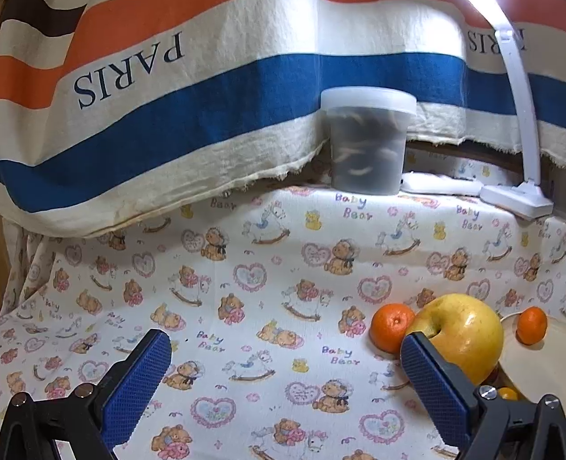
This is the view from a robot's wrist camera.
Prompt: nearer the camera? the spot at [420, 105] or the spot at [421, 337]
Use a full sentence.
Response: When the spot at [420, 105] and the spot at [421, 337] are compared by distance to the camera, the closer is the spot at [421, 337].

Prompt: does the spot at [390, 207] sit closer to the lens than the spot at [133, 280] does
Answer yes or no.
Response: Yes

Prompt: Depth reading at the spot at [98, 99]? Use a full sentence.
Response: Measured from the camera, the spot at [98, 99] is 0.206 metres away.

